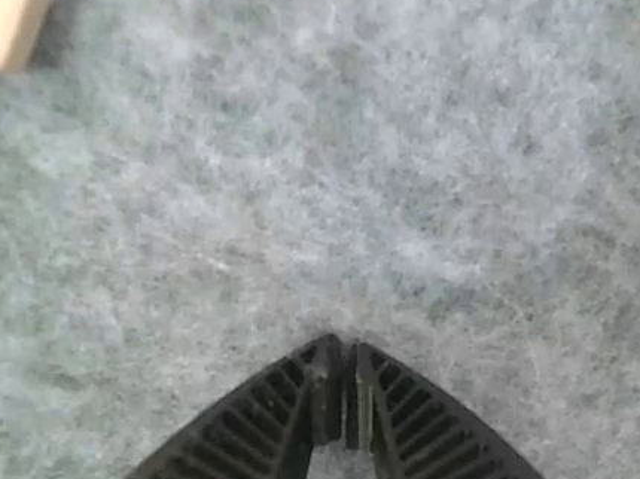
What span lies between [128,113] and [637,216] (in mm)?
91

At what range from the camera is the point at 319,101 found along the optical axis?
11.4cm

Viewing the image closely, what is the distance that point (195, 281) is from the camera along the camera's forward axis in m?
0.118

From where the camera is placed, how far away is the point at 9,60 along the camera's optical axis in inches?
4.12

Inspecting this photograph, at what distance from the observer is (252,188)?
0.116 metres

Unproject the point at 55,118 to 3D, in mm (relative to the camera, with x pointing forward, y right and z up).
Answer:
(113, -42, 19)

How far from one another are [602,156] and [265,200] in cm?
6.1

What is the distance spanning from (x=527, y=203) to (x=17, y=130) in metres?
0.086

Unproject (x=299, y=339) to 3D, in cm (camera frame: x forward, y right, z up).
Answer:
(12.0, -0.4, -1.8)

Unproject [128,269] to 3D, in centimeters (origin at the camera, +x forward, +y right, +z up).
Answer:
(11.7, -3.2, -0.5)

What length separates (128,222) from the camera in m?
0.116

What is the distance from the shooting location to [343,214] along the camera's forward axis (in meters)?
0.117

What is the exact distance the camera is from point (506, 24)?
0.373 ft

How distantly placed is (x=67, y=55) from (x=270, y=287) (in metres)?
0.049

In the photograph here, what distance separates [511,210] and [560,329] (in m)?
0.025

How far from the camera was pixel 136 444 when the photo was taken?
12.3cm

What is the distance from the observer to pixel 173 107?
0.113 m
